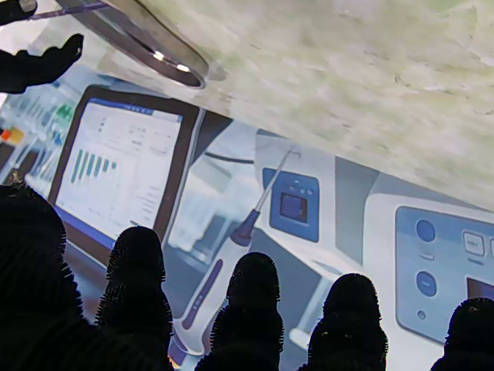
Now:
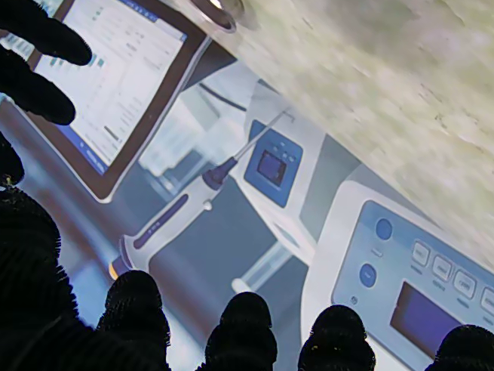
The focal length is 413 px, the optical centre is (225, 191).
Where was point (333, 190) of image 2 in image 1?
[360, 208]
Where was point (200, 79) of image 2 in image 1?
[204, 149]
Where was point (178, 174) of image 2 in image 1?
[207, 243]
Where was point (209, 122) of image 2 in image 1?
[223, 185]
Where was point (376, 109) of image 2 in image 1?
[346, 99]
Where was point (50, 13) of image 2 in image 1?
[62, 137]
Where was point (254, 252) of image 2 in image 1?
[303, 297]
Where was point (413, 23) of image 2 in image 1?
out of view
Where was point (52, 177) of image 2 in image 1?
[94, 281]
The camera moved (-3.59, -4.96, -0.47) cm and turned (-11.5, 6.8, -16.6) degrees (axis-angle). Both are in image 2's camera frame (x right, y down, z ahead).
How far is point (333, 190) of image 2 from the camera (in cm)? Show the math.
In image 1: (360, 208)
Lens distortion: small
With the camera's turn undone = (360, 208) rotated by (11.5, -6.8, 16.6) degrees = (310, 157)
Shift in y = 157 - 190 = -33 px
Pixels from centre = 157 - 191 = -34 px
Depth = (focal length * move down - pixels from centre * move ahead) / shift = (413 * (-4.96) - (-34) * (-0.47)) / (-33) = (-2048.48 - 15.98) / (-33) = -2064.46 / (-33) = 62.6 cm
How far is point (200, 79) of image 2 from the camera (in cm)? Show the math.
In image 1: (204, 149)
Lens distortion: small
With the camera's turn undone = (204, 149) rotated by (11.5, -6.8, 16.6) degrees = (179, 50)
Shift in y = 50 - 79 = -29 px
Pixels from centre = 50 - 191 = -141 px
Depth = (focal length * move down - pixels from centre * move ahead) / shift = (413 * (-4.96) - (-141) * (-0.47)) / (-29) = (-2048.48 - 66.27) / (-29) = -2114.75 / (-29) = 72.9 cm
